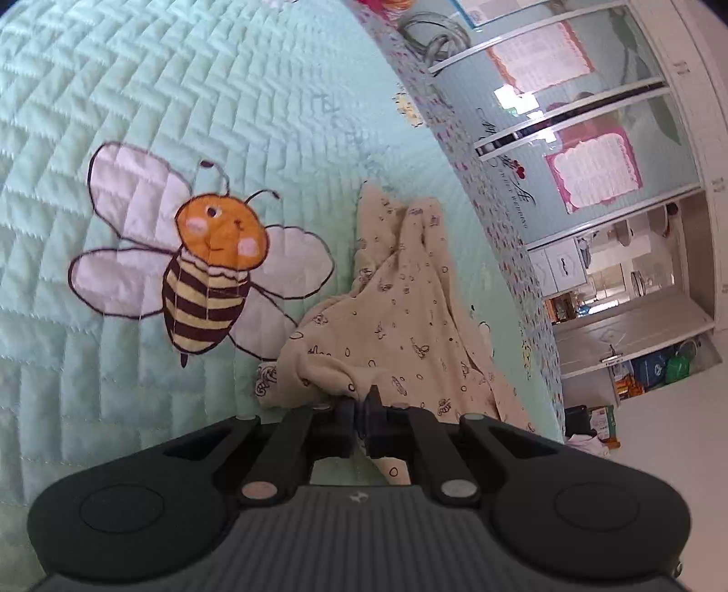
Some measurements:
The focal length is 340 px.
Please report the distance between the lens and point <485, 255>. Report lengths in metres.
~0.632 metres.
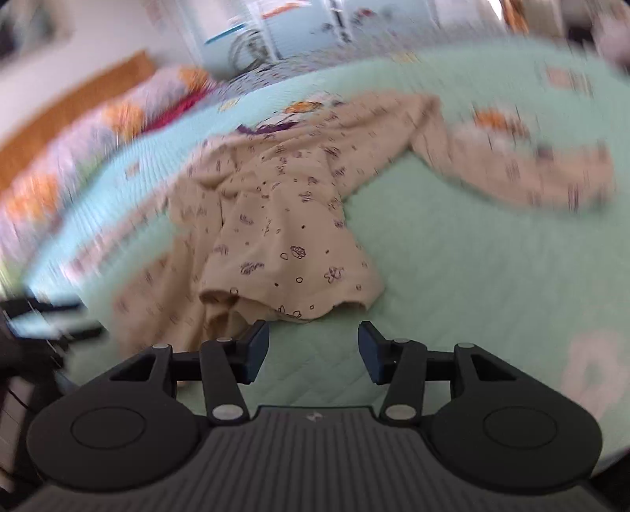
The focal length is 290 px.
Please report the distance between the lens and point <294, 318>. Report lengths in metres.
~0.191 metres.
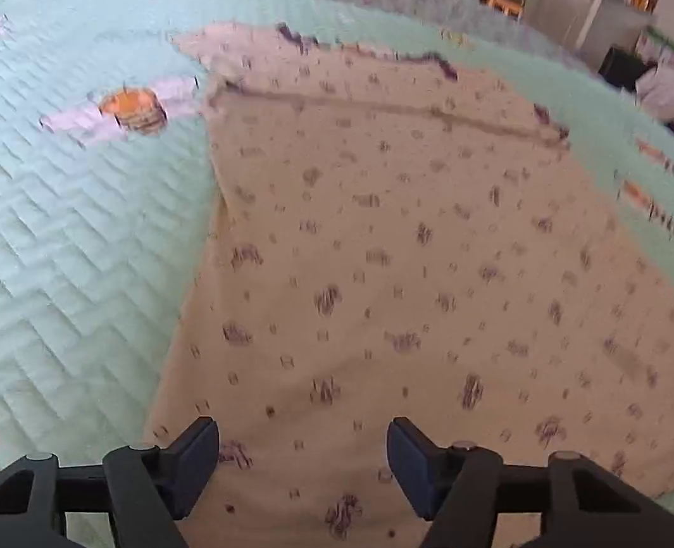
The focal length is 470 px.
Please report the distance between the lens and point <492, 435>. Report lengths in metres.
~0.195 metres.
